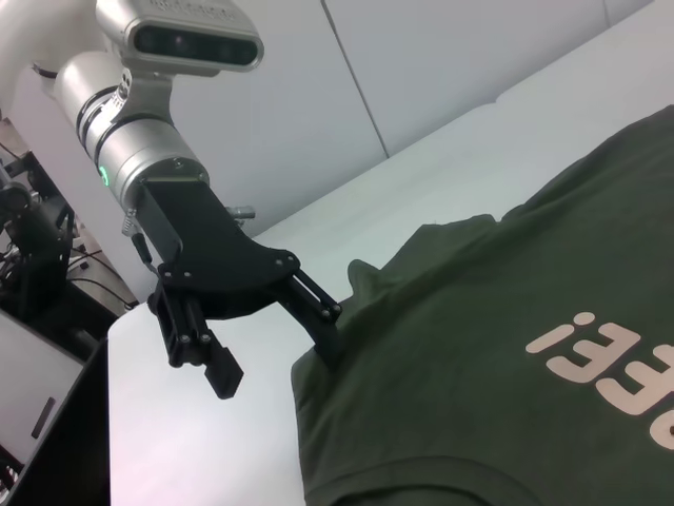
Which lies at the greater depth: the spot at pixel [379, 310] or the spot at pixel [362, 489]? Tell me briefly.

The spot at pixel [379, 310] is deeper.

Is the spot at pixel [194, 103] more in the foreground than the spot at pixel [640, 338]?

no

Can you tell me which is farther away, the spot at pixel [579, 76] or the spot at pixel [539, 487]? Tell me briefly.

The spot at pixel [579, 76], it's more distant.

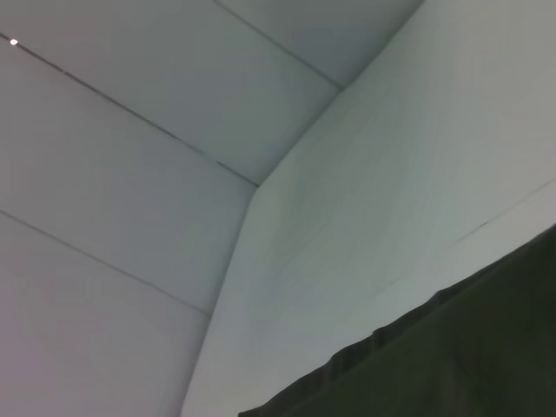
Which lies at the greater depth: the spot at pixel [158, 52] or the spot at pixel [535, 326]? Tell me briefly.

The spot at pixel [158, 52] is deeper.

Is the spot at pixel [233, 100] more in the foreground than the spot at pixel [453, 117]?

no

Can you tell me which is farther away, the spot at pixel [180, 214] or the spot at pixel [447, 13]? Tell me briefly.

The spot at pixel [180, 214], it's more distant.

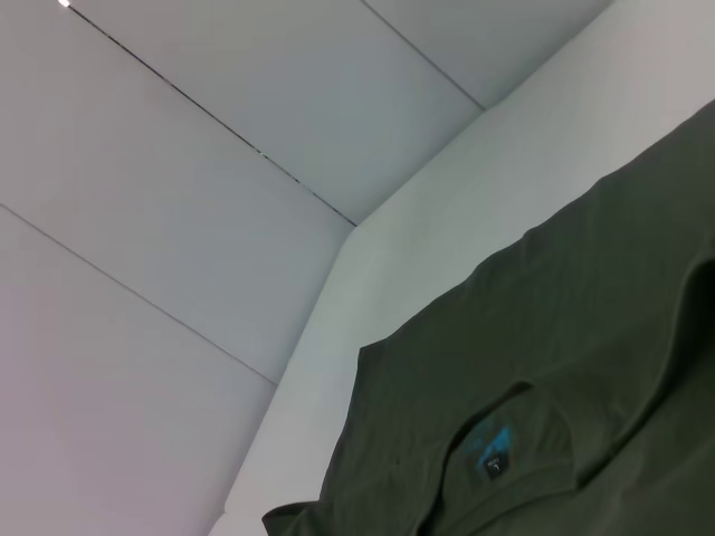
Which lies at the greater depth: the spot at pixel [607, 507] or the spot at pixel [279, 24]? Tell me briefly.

The spot at pixel [279, 24] is deeper.

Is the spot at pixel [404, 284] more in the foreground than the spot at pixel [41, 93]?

yes

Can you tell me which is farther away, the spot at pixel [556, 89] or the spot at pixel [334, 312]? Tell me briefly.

The spot at pixel [334, 312], it's more distant.

